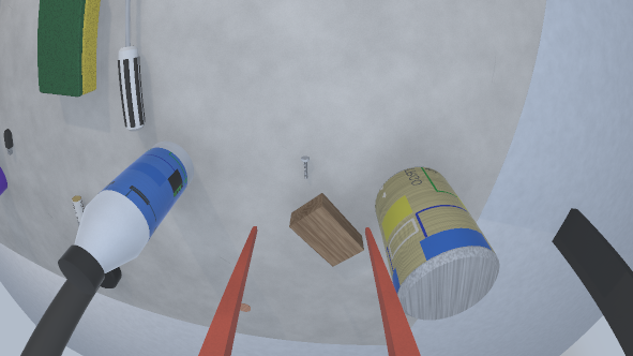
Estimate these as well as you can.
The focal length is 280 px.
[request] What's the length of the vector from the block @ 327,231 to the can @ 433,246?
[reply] around 11.0 centimetres
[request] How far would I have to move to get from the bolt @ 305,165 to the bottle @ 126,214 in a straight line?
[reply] around 14.3 centimetres
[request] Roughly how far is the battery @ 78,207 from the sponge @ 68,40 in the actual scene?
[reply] around 20.7 centimetres
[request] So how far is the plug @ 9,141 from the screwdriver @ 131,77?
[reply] around 28.6 centimetres
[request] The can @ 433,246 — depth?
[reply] around 15.0 centimetres
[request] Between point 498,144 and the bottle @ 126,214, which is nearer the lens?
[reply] the bottle @ 126,214
